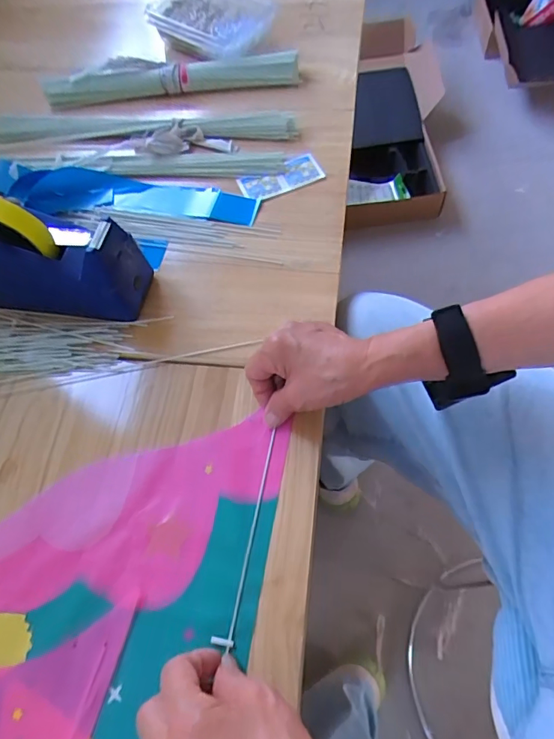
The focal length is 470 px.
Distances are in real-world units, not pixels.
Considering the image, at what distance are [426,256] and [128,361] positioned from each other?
93.4 cm

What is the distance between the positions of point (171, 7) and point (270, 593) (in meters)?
0.81

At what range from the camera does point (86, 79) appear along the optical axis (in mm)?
656

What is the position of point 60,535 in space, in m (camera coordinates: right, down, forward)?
(-0.185, 0.142, 0.404)

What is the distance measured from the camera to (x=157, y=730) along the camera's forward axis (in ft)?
0.98

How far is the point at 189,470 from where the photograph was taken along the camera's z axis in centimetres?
41.8

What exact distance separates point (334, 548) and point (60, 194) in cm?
72.2

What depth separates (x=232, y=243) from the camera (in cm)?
53.7

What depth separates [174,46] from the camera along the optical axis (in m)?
0.70

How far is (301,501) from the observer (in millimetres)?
407

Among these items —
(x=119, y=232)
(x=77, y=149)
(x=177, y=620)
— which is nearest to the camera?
(x=177, y=620)

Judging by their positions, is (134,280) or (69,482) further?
(134,280)

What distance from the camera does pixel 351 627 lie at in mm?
828

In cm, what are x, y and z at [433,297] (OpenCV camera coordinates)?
(43.2, -19.8, 130.6)

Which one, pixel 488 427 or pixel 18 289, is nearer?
pixel 488 427

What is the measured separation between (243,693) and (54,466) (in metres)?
0.26

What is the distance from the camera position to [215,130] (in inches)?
24.06

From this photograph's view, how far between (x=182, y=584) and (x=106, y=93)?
0.65m

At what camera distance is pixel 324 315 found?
48.3 cm

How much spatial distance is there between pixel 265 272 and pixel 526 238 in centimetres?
100.3

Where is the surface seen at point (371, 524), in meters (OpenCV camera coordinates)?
(0.174, 0.286, 0.870)

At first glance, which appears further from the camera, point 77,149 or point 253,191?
point 77,149

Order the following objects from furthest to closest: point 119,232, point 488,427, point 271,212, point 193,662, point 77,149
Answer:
point 77,149
point 271,212
point 119,232
point 488,427
point 193,662
